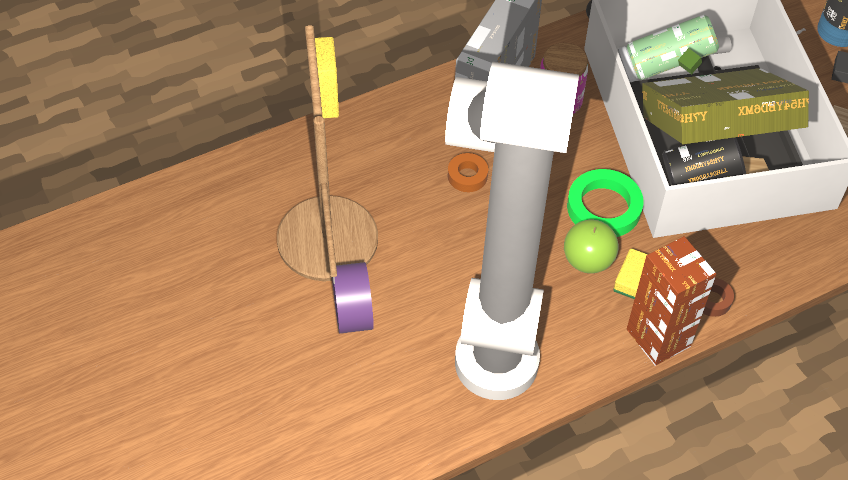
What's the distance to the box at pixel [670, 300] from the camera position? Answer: 1.79 meters
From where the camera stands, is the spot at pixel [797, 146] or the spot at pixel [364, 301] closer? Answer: the spot at pixel [364, 301]
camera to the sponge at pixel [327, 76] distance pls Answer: 1.93 meters
